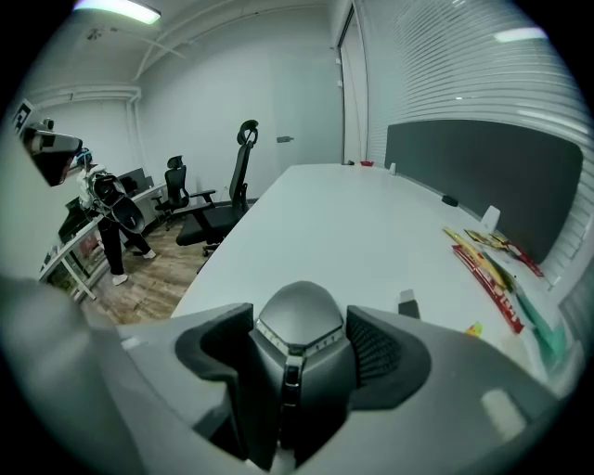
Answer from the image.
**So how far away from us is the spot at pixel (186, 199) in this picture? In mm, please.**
That's 2200 millimetres.

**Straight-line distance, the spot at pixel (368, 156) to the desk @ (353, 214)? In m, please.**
Best guess: 1.038 metres.

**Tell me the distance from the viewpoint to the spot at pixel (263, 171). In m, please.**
Approximately 2.278 metres.

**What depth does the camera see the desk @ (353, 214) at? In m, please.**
Around 0.256 metres.

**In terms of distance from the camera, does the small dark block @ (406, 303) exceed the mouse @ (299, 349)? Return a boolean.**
True

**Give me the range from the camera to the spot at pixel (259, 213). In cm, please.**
29.2 centimetres from the camera.

